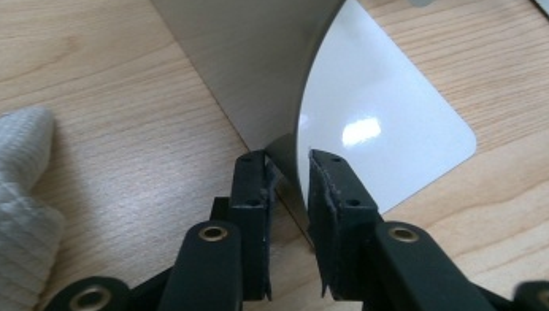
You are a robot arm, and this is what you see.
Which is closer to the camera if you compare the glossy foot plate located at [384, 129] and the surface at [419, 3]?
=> glossy foot plate located at [384, 129]
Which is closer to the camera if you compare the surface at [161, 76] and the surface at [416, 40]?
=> surface at [161, 76]
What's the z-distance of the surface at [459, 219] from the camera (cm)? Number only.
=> 12.4
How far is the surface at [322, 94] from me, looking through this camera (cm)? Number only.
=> 13.7
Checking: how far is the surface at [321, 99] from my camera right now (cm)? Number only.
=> 13.6
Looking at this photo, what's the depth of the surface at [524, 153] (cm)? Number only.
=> 14.3
